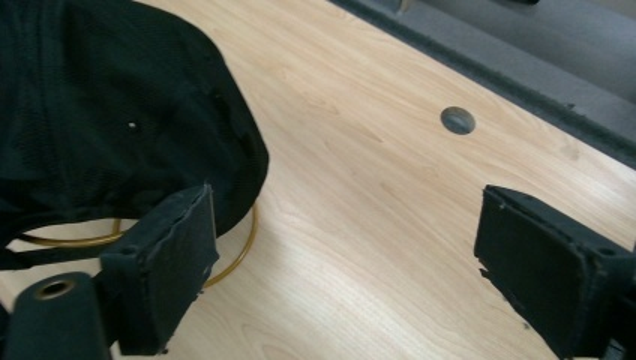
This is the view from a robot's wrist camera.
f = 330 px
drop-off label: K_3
depth from camera for pixel (314,266)
Round it.
14 inches
From where this photo was taken, how far away is pixel (479,81)? Round it.
52 inches
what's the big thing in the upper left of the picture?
it looks like a black cap.
Please identify which of pixel (567,69) and pixel (617,191) is nearest the camera.
pixel (617,191)
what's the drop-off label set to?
the drop-off label is K_3.
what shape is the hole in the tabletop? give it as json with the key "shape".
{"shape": "round"}
How much more remote from the camera is pixel (521,132) than the cap at (113,113)? Round it.
12 inches
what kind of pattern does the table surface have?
it has a light wood grain pattern.
